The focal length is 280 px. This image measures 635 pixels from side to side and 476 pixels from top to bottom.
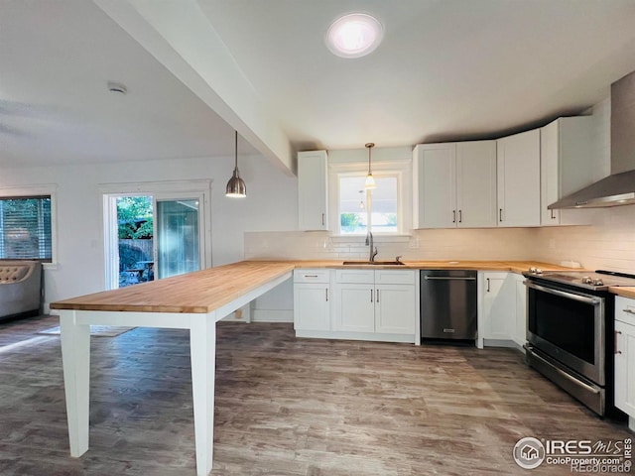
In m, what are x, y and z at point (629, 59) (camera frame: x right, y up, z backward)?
(2.14, 1.22, -1.92)

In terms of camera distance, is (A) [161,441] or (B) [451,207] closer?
(A) [161,441]

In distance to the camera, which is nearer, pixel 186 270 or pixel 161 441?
pixel 161 441

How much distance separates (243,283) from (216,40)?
1.54m

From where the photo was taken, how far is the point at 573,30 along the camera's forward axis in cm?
162

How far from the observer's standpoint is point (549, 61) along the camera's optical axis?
1.92 m

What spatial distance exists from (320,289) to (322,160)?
5.38 feet

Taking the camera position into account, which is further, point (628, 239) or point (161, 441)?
point (628, 239)

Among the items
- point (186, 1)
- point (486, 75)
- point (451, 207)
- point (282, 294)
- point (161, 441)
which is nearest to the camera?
point (186, 1)

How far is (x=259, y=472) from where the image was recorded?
1.46 metres

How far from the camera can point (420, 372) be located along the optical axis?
8.25 feet

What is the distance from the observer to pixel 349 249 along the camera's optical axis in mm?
3922

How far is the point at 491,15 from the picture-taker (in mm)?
1504

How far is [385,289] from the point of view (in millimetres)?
3209

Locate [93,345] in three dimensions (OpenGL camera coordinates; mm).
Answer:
(-2584, -1243, -3236)

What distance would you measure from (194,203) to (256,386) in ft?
9.94

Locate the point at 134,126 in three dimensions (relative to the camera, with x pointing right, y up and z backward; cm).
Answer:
(-202, 123, -309)

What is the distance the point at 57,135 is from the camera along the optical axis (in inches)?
132

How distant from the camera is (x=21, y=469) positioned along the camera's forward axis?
1.49m

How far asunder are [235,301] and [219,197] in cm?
285

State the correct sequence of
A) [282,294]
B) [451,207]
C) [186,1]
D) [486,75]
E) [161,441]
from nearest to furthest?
[186,1]
[161,441]
[486,75]
[451,207]
[282,294]

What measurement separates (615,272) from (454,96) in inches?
79.1

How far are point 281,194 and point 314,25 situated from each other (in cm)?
266
